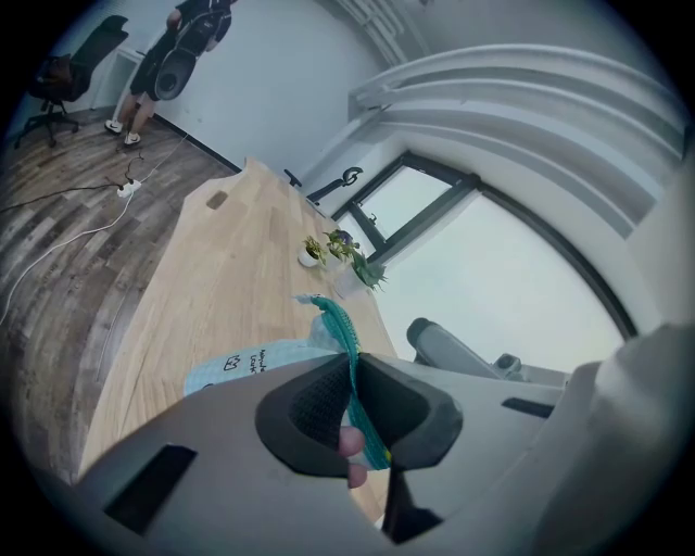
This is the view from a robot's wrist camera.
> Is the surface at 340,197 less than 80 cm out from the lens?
nope
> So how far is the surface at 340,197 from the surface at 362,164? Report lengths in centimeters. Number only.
41.2
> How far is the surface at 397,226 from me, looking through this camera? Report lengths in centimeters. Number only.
130.3
